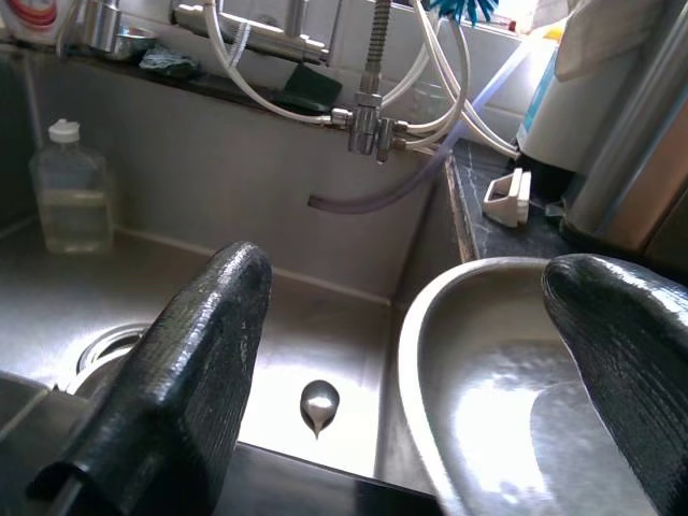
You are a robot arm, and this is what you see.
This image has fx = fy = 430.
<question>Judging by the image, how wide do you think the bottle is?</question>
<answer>8.3 cm</answer>
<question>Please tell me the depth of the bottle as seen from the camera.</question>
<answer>53.0 cm</answer>
